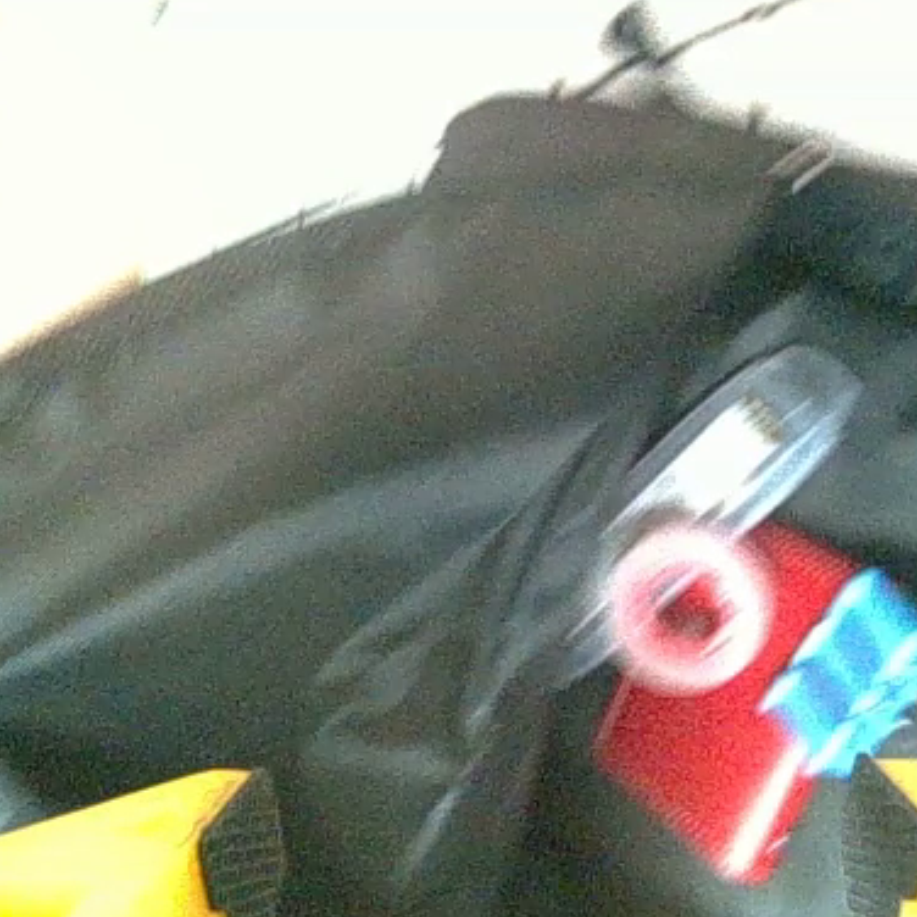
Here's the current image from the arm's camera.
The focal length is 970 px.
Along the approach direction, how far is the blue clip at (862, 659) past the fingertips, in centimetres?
15.5
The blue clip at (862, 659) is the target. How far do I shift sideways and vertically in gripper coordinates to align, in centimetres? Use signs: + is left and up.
(-9.1, -10.3)
